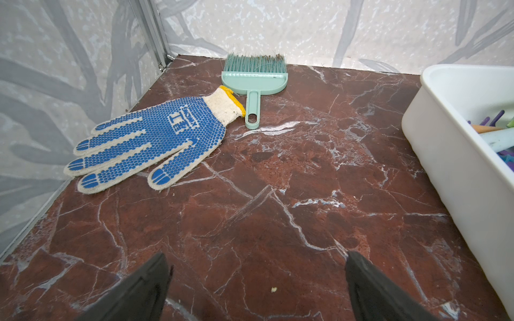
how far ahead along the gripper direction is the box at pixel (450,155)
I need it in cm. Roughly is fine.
roughly 9 cm
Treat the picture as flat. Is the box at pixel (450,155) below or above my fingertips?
above
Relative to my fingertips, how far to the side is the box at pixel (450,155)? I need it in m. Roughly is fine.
right: 0.19 m
